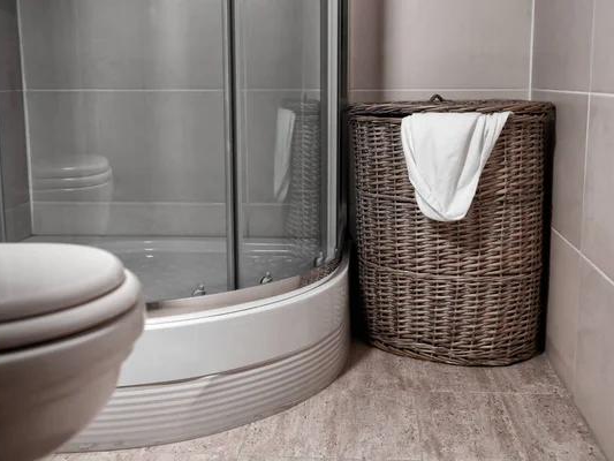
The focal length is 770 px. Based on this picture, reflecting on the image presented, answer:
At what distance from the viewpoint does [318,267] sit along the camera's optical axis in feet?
5.47

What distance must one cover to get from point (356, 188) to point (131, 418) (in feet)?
2.57

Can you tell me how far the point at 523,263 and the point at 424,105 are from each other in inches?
16.5

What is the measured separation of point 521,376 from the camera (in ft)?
5.52

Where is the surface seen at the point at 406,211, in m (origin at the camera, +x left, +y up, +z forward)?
(-0.22, 0.04, 1.71)

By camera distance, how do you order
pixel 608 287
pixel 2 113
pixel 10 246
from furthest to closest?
pixel 2 113 > pixel 608 287 > pixel 10 246

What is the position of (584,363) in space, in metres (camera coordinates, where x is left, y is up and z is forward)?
(-0.53, -0.25, 1.46)

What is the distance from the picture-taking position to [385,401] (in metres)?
1.55

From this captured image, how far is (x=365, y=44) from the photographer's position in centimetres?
204

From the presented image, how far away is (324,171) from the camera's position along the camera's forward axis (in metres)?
1.78

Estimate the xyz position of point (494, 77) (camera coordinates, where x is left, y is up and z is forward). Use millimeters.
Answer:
(-490, 398, 2001)

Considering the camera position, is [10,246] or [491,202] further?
[491,202]

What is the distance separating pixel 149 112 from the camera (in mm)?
1633

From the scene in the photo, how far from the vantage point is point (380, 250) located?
179 cm

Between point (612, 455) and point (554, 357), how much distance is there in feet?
1.53

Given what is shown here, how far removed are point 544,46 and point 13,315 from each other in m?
1.57

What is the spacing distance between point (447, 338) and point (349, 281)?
309mm

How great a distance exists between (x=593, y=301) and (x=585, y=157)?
28cm

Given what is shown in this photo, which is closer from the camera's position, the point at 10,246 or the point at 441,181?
the point at 10,246

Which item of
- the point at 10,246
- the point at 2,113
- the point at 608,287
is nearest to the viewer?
the point at 10,246

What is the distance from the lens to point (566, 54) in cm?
164

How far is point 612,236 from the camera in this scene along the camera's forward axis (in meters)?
1.30

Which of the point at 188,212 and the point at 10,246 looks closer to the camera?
the point at 10,246
